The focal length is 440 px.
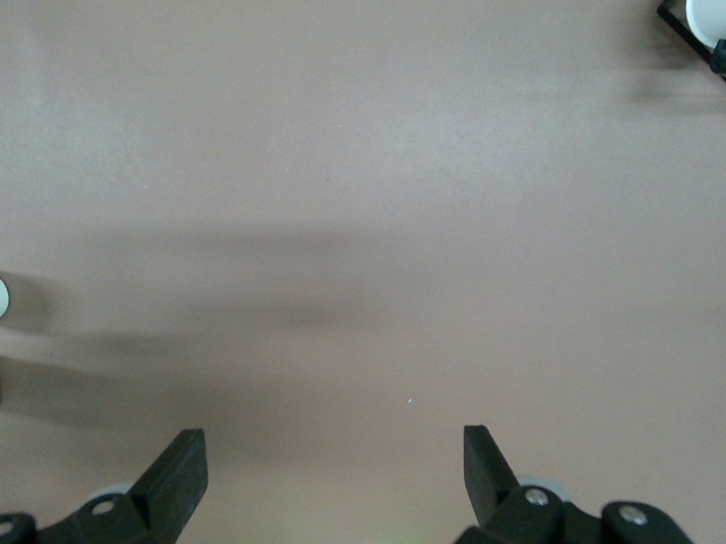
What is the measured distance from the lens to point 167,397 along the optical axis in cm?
61.9

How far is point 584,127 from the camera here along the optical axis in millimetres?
522

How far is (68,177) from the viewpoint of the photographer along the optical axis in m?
0.56

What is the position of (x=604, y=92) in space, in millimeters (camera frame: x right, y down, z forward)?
(281, -214, 512)

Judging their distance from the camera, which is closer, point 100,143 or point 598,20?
point 598,20

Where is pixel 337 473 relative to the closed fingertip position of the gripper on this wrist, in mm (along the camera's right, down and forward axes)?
(-30, 230, 471)

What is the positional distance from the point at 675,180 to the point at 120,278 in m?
0.72

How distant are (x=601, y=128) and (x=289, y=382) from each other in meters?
0.51

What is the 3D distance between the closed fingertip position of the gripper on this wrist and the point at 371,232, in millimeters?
410

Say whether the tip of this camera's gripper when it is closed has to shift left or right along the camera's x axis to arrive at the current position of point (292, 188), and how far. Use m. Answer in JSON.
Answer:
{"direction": "left", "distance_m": 0.082}

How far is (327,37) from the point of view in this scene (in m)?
0.51

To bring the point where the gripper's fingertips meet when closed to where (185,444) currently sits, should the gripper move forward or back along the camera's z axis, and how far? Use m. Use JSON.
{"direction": "back", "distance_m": 0.029}

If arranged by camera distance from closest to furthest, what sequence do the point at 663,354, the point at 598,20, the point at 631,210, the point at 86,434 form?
the point at 598,20 < the point at 631,210 < the point at 663,354 < the point at 86,434

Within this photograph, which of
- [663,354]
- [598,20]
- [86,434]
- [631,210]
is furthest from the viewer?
[86,434]

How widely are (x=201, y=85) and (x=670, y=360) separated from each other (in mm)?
699

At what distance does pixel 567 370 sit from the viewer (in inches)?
23.14

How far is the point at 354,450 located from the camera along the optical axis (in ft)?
2.05

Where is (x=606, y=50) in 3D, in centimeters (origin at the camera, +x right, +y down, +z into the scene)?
(27.8, -25.9, 50.3)

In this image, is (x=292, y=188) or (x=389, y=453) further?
(x=389, y=453)

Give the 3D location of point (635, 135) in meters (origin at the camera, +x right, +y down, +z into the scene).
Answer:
(0.324, -0.166, 0.521)

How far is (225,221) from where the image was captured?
56.2 cm

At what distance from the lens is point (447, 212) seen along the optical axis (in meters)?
0.55

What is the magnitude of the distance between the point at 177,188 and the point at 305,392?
319mm

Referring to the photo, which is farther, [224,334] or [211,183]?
[224,334]

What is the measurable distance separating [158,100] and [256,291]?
10.44 inches

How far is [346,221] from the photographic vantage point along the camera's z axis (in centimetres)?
55.6

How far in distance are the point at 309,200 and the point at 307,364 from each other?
0.22m
